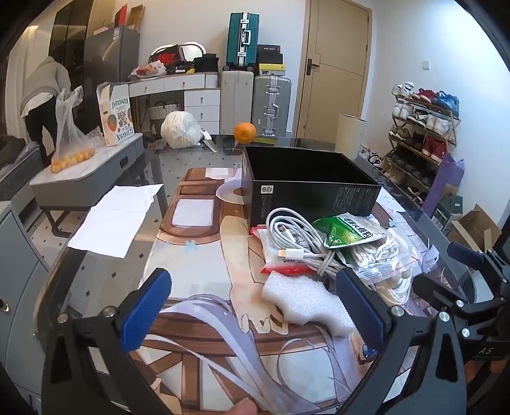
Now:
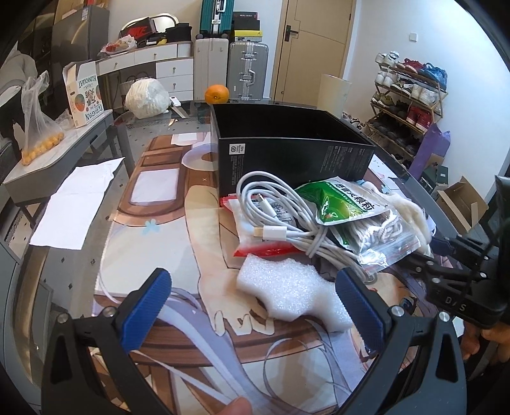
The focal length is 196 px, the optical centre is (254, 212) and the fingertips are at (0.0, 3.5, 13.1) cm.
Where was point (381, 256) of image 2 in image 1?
[377, 272]
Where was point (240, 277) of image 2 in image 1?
[264, 288]
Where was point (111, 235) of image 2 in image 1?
[154, 249]
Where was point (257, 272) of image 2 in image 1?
[278, 284]
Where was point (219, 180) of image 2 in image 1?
[250, 213]
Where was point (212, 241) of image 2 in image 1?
[242, 261]
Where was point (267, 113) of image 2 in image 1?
[291, 156]
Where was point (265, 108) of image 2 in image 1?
[290, 152]
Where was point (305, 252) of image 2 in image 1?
[316, 271]
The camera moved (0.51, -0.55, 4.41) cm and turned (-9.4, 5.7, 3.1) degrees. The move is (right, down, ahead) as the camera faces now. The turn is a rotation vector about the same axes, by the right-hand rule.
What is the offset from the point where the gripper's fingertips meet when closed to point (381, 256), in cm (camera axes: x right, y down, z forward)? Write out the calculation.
Same point in image 1: (377, 272)
Lens distortion: too large to triangulate
Estimated depth ≈ 12.0 cm
Right of the camera ≈ 9.4 cm
Down from the camera ≈ 3.2 cm
From the fingertips = (right, down, depth) - fingertips = (9.4, 3.2, 12.0) - (0.0, 3.5, 13.1) = (9.4, -0.3, -1.1) cm
Is that point where the fingertips would close? no
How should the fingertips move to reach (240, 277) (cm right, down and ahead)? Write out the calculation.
Same point in image 1: (264, 288)
Lens distortion: too large to triangulate
Estimated depth ≈ 12.4 cm
Right of the camera ≈ -0.9 cm
Down from the camera ≈ 4.3 cm
From the fingertips = (right, down, depth) - fingertips = (-0.9, 4.3, 12.4) - (0.0, 3.5, 13.1) = (-0.9, 0.8, -0.7) cm
Is that point where the fingertips would close? yes
